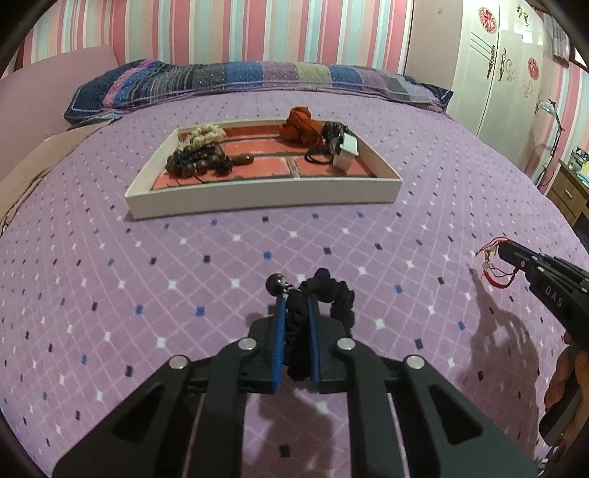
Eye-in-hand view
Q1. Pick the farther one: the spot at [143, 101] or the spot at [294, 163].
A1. the spot at [143, 101]

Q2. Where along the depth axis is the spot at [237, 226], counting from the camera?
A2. approx. 0.220 metres

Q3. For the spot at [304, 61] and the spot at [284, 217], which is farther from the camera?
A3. the spot at [304, 61]

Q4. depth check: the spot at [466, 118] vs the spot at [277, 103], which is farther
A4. the spot at [466, 118]

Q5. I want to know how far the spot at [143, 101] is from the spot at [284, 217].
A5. approx. 1.068 metres

